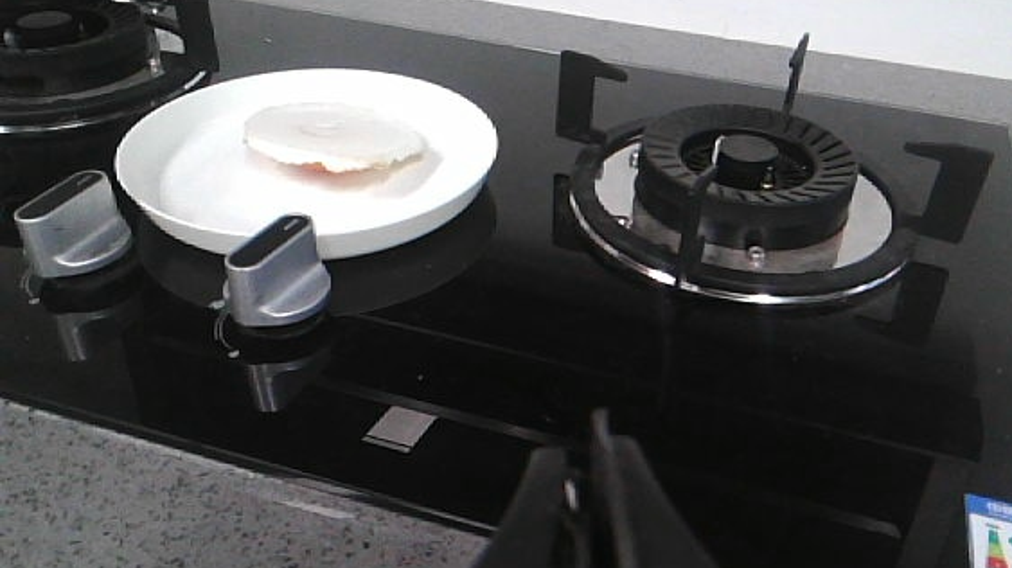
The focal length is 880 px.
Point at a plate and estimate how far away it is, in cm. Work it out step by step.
Position in the image: (205, 187)
Opposite edges: (117, 153), (487, 171)
Apparent size = sqrt((487 - 117)^2 + (171 - 153)^2) = 370 px
Physical size: about 17.8 cm
Depth = focal length * physical size / apparent size = 880 * 17.8 / 370 = 42.3 cm
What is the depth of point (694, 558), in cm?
8.4
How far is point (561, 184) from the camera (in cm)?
48.2
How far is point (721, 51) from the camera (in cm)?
68.0
